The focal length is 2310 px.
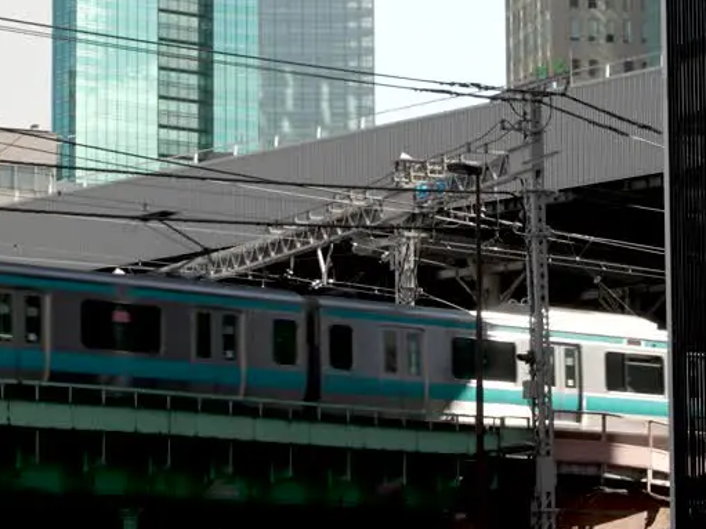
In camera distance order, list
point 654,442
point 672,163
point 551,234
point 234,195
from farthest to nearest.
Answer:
point 234,195 > point 654,442 > point 551,234 > point 672,163

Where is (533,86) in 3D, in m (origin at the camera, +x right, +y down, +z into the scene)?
(2.94, -2.90, 38.01)

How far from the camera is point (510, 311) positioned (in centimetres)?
5557

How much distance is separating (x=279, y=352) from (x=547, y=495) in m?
12.7

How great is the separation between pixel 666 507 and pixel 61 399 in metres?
18.7

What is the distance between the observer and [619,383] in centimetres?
5455

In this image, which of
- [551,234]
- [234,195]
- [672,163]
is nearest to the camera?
[672,163]

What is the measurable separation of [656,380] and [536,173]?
806 inches

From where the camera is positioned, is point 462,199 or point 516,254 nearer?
point 462,199

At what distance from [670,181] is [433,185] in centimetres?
922

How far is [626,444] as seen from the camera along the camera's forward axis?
2125 inches

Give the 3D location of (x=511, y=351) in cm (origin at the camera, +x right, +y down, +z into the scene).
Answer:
(357, 196, 5225)

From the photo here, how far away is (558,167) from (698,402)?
2679 centimetres

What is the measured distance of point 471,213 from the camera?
57.5 m

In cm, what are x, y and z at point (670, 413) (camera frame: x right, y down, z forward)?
(544, 256, 3986)

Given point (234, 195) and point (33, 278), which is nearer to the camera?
point (33, 278)

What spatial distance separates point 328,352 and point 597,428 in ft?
27.1

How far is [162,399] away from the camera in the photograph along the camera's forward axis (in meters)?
46.5

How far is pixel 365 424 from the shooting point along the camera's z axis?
161 feet

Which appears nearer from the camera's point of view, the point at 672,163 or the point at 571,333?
the point at 672,163

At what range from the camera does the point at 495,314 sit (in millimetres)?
51756

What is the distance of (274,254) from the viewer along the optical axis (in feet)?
177

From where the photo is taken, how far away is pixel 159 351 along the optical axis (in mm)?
45892
